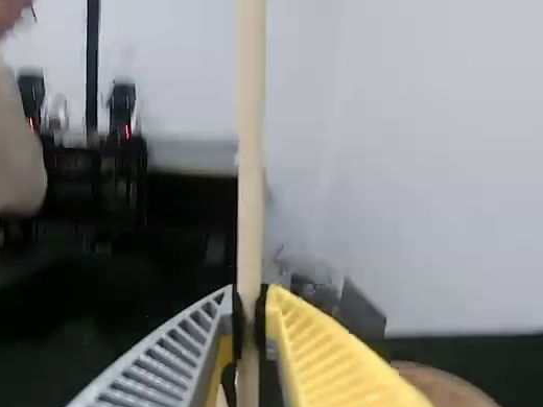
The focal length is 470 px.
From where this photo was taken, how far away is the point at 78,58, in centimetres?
215.0 centimetres
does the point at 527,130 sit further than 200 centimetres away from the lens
no
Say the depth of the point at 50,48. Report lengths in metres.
2.139 metres
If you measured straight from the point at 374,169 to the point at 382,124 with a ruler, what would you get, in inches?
5.9 inches
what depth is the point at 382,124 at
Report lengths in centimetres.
156.5 centimetres
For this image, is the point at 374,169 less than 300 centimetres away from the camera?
yes
